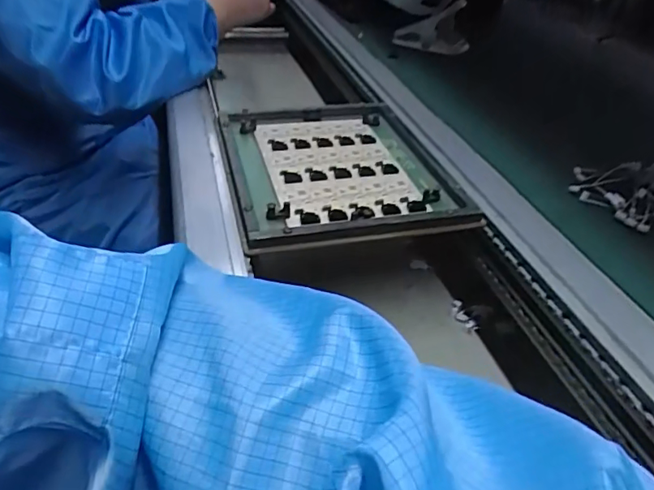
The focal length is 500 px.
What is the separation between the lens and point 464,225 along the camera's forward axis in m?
0.423

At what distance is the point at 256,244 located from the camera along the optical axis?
391 mm

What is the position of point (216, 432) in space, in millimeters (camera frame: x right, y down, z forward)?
(-41, 70, 189)

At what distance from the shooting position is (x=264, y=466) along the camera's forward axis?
186 millimetres

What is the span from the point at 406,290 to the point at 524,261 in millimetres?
152

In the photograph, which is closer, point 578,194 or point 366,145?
point 578,194

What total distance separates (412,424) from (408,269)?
39.6 centimetres

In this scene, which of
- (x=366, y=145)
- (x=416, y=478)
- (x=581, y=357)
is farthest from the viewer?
(x=366, y=145)

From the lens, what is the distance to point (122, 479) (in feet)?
0.675

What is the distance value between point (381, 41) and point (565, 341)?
64.5 centimetres

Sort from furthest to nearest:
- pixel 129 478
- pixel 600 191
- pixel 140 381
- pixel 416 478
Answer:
pixel 600 191 → pixel 129 478 → pixel 140 381 → pixel 416 478

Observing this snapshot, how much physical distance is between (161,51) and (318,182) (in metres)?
0.256

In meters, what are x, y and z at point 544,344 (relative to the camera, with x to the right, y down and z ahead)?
(0.163, 0.074, 0.377)

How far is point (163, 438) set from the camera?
190 millimetres

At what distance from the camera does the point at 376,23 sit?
2.653 ft

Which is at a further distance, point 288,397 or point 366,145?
point 366,145

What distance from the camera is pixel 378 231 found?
0.411 metres

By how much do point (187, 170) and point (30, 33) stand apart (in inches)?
8.64

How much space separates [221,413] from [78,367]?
5.4 centimetres

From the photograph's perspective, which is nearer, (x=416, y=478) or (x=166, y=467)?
(x=416, y=478)

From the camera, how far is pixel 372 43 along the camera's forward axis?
843 millimetres

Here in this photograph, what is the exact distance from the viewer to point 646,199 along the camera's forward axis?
1.481 feet

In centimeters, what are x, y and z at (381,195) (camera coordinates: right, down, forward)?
(5.0, -4.4, 45.7)
